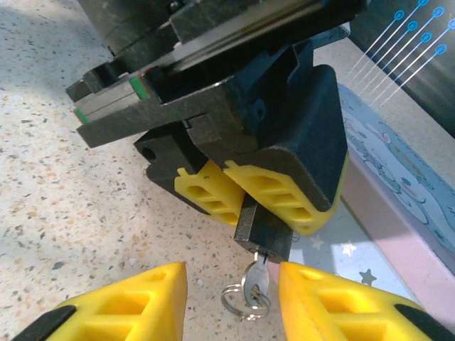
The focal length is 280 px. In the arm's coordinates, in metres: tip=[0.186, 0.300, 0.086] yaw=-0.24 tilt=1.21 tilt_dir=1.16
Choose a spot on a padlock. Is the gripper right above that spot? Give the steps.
Padlock: pixel (265, 231)
Where the gripper would land: (173, 325)
Error right in the picture ≈ 0.012 m
Error up in the picture ≈ 0.018 m
Picture right, in the arm's axes = (cos(yaw), sin(yaw)) = (cos(-0.24), sin(-0.24)) = (0.971, -0.238)
Picture up, in the arm's axes = (-sin(yaw), cos(yaw)) = (0.238, 0.971)
Move = error right * picture right + error up * picture up = 0.012 * (0.971, -0.238) + 0.018 * (0.238, 0.971) = (0.016, 0.015) m
New position = tip + move = (0.186, 0.300) + (0.016, 0.015) = (0.202, 0.315) m
Distance to move = sqrt(0.016^2 + 0.015^2) = 0.022 m
Lined up (within 0.02 m)? 0.022 >= 0.02, so no
